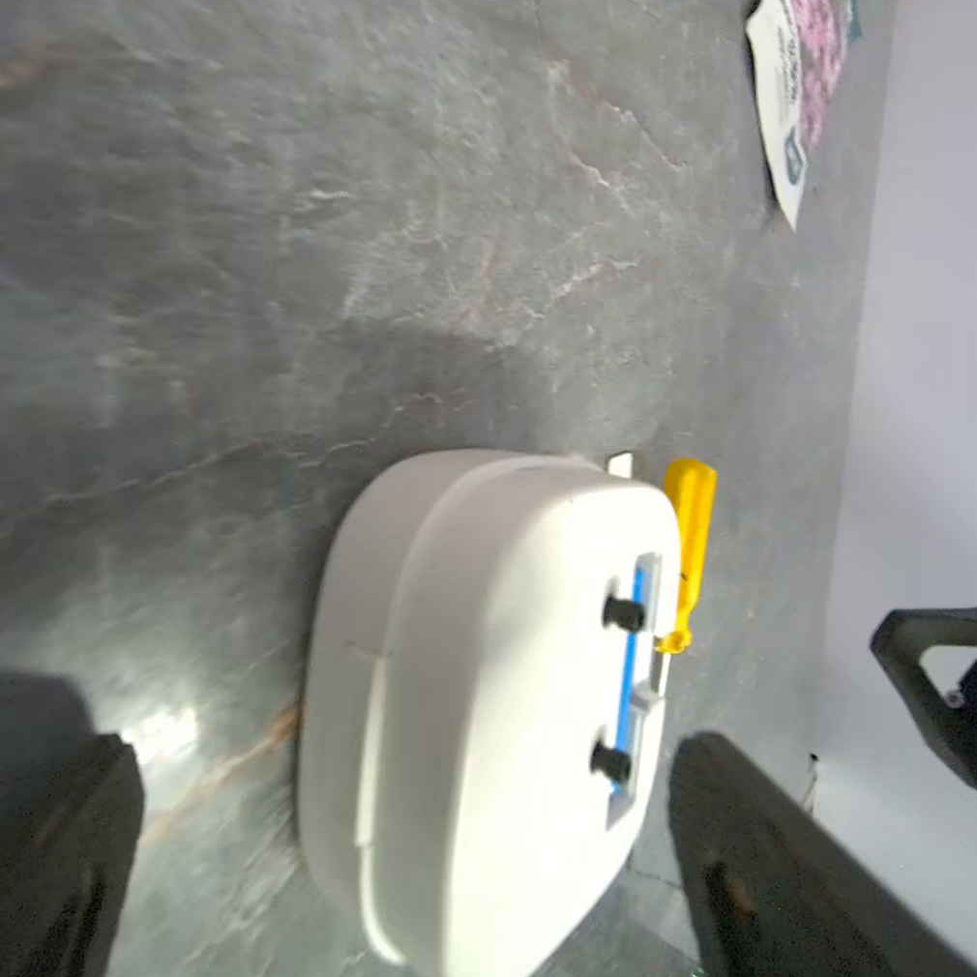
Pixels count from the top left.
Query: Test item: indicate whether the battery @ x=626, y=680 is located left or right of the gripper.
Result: right
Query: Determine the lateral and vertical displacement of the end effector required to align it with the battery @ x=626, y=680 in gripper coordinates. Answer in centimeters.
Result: right: 5.1 cm, down: 2.9 cm
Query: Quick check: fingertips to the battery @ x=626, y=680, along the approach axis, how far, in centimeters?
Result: about 4.0 cm
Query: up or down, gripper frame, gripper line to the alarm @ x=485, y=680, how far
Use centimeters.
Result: up: 0.3 cm
